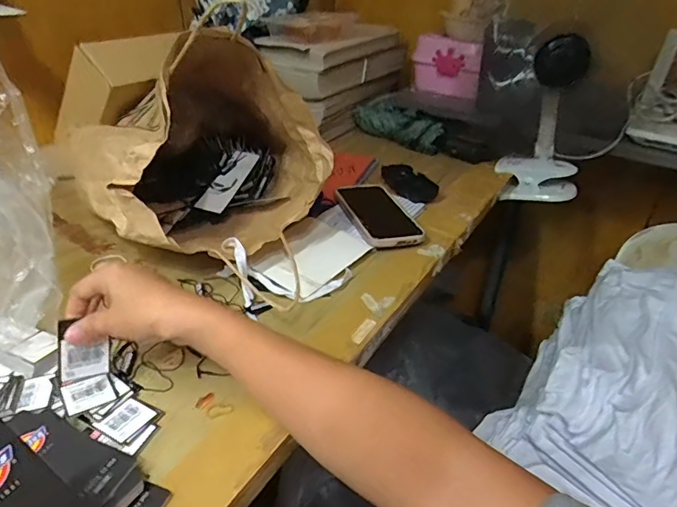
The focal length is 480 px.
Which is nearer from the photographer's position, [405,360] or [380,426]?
[380,426]

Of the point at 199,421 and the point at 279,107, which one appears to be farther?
the point at 279,107

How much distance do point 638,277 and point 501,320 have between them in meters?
0.541

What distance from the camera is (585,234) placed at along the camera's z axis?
102.4cm

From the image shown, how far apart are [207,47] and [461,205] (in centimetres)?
42.3

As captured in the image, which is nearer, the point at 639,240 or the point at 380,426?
the point at 380,426

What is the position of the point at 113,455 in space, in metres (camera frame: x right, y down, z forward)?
(-0.158, 0.141, 0.337)

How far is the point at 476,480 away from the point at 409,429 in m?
0.047

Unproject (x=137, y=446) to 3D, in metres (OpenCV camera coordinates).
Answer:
(-0.149, 0.144, 0.356)

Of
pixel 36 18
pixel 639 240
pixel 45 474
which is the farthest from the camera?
pixel 639 240

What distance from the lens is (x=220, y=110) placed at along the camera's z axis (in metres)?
0.681

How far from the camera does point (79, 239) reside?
608 millimetres

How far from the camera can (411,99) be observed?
1.046 m

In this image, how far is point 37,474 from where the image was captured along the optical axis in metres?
0.262

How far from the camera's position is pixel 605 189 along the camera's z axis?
888 millimetres

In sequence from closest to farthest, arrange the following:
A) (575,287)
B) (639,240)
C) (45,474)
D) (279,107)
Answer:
(45,474)
(279,107)
(639,240)
(575,287)

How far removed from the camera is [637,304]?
28.52 inches

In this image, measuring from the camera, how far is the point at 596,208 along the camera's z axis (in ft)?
3.121

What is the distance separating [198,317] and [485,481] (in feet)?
0.692

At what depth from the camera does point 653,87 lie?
2.831 feet

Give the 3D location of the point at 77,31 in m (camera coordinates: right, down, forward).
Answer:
(-0.408, -0.347, 0.748)

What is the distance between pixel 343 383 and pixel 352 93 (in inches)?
27.98

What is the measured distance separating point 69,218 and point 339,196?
0.368 metres
